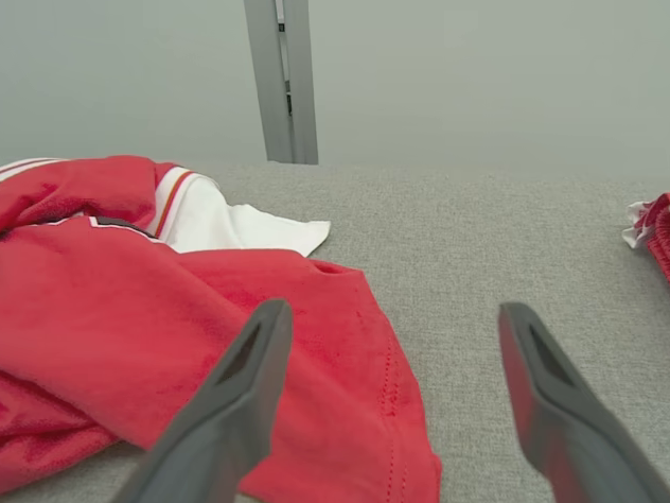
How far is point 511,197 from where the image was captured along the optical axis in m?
0.38

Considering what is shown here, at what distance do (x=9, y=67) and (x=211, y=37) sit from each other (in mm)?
296

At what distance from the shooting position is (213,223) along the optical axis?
0.33 meters

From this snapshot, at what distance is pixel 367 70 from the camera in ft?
2.25

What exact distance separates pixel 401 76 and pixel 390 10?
8.1 cm

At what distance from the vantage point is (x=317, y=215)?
35.5cm

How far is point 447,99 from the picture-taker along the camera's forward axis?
68.9cm

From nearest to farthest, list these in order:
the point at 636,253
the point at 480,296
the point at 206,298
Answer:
1. the point at 206,298
2. the point at 480,296
3. the point at 636,253

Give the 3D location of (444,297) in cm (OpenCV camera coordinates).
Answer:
(5.9, 2.5, 27.4)

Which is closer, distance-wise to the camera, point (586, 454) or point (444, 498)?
point (586, 454)

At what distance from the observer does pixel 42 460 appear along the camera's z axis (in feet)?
0.62

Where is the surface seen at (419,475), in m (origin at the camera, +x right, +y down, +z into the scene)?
(0.030, 0.078, 0.176)

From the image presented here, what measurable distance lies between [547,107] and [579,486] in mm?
691

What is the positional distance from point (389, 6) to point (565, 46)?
0.730ft

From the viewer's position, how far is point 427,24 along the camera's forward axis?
0.65 m

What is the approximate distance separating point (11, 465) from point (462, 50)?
63.3 cm

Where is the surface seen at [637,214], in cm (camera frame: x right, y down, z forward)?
(19.8, -2.4, 32.6)

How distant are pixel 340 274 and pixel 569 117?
565mm

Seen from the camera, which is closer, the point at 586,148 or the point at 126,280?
the point at 126,280

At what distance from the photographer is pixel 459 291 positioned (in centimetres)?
27.9

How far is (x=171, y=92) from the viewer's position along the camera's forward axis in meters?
0.74

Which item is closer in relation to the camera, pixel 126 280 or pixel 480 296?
pixel 126 280

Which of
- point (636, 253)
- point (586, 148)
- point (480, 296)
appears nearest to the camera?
point (480, 296)
